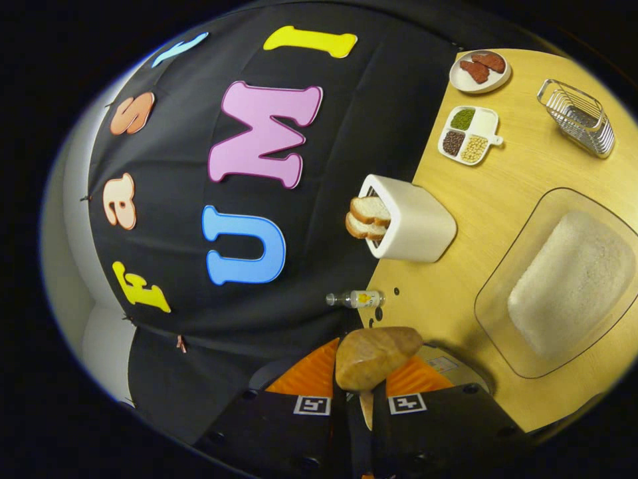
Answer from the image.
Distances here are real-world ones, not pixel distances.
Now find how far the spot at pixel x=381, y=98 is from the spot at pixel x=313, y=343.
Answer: ~111.0 centimetres
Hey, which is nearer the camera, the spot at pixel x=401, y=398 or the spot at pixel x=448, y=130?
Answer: I'd say the spot at pixel x=401, y=398.
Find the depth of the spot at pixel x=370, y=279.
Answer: About 80.6 centimetres from the camera.
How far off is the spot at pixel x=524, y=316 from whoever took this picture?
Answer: Approximately 17.8 centimetres.
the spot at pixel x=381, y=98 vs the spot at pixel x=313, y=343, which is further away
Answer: the spot at pixel x=313, y=343
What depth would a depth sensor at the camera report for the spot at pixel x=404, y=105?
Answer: Roughly 51.3 centimetres.
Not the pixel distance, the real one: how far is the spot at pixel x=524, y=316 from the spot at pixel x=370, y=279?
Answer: About 63.7 centimetres, straight-line.
